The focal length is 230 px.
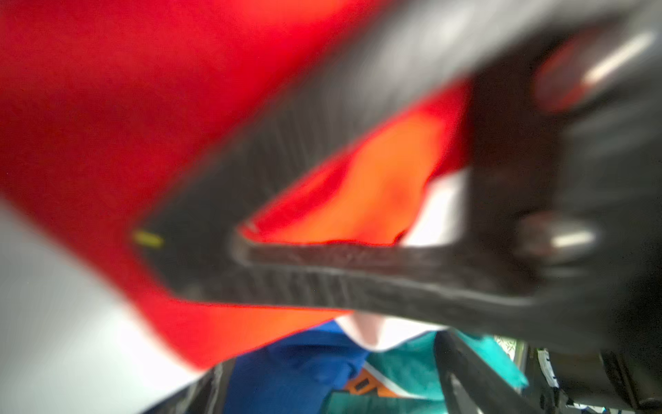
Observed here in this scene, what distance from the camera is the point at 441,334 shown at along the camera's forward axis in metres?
0.090

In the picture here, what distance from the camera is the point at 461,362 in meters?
0.075

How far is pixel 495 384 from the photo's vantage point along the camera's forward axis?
2.56 inches

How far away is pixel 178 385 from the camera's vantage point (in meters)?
0.064

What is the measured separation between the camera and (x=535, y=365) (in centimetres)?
28.6

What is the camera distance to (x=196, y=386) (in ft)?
0.238
